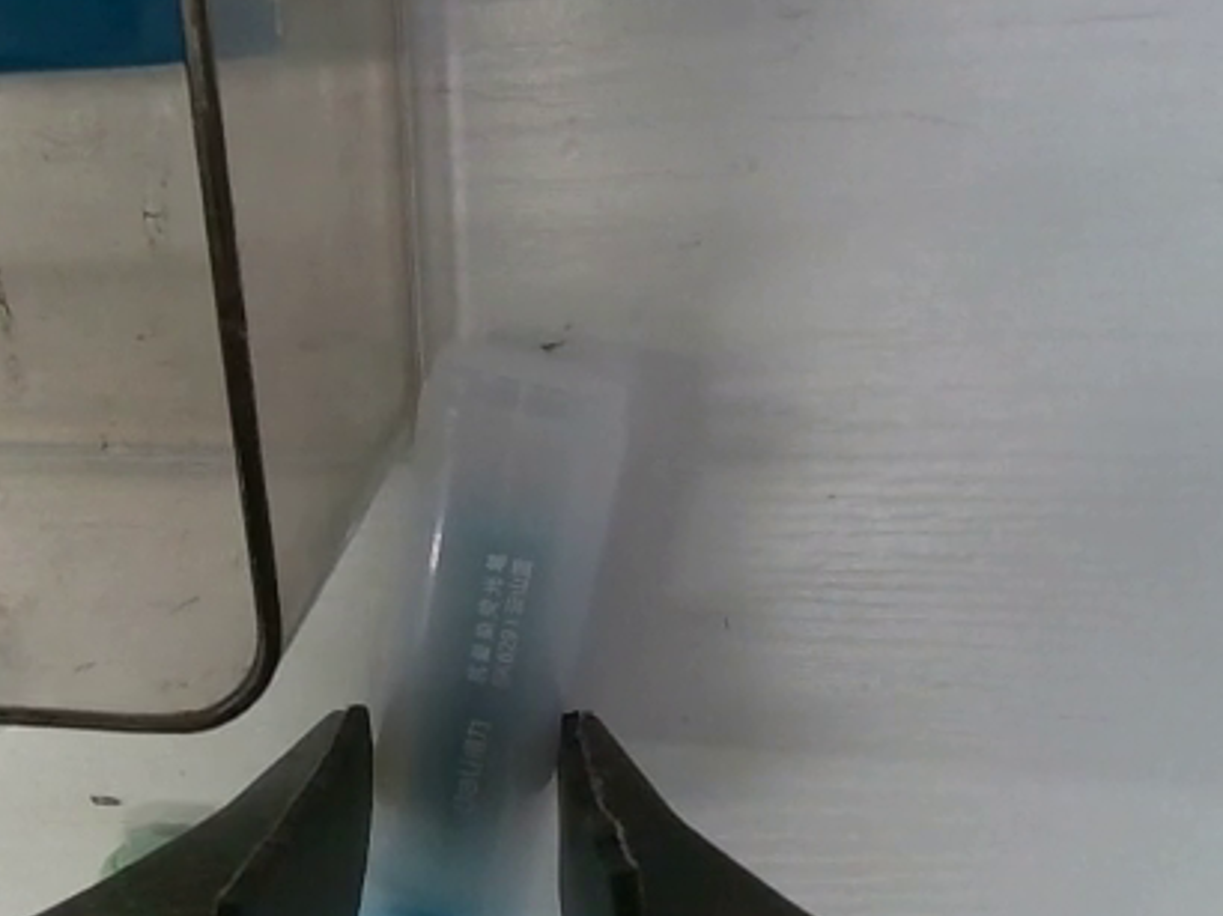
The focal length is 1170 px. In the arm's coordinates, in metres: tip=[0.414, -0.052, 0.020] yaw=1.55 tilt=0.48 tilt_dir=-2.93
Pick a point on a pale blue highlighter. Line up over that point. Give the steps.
Pale blue highlighter: pixel (508, 559)
Where the gripper would land: (464, 738)
Error right in the image ~ 0.005 m
Error up in the image ~ 0.025 m
Image right, in the arm's axes = (cos(yaw), sin(yaw)) = (cos(1.55), sin(1.55)) = (0.021, 1.000)
Image up, in the arm's axes = (-sin(yaw), cos(yaw)) = (-1.000, 0.021)
Move = error right * image right + error up * image up = 0.005 * (0.021, 1.000) + 0.025 * (-1.000, 0.021) = (-0.025, 0.006) m
Goal = tip + move = (0.414, -0.052) + (-0.025, 0.006) = (0.389, -0.046) m
Distance to move = sqrt((-0.025)**2 + 0.006**2) = 0.026 m
Lined up already (within 0.02 m)? 0.026 >= 0.02, so no
